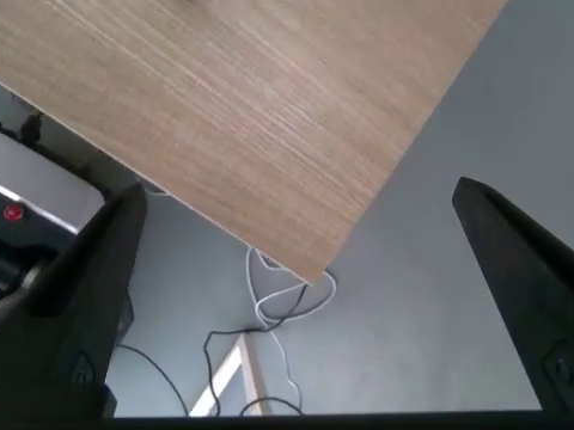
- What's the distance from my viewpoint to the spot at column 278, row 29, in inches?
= 10.6
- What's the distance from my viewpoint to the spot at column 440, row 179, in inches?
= 44.6
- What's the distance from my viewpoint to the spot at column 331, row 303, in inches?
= 43.7
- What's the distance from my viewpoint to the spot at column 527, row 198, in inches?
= 47.0
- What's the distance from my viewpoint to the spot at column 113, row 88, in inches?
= 9.9
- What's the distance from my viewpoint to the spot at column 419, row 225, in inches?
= 44.8
